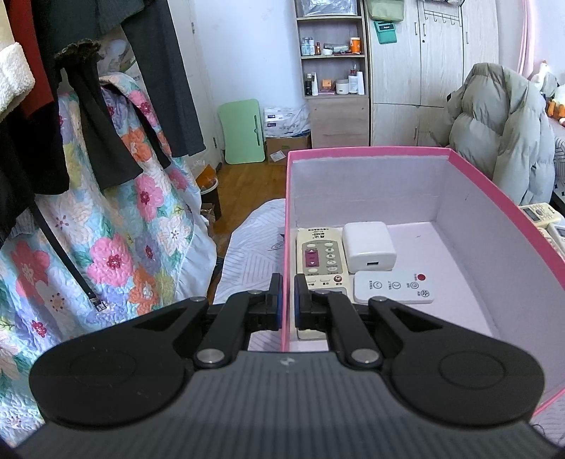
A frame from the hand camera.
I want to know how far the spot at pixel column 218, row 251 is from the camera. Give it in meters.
1.378 m

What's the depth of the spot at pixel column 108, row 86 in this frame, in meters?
0.634 m

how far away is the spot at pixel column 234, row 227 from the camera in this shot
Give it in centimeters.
157.6 cm

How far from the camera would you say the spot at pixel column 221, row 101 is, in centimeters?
207.6 cm

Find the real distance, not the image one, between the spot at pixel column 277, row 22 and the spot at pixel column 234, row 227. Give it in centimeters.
157.6 cm

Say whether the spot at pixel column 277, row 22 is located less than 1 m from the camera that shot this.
no

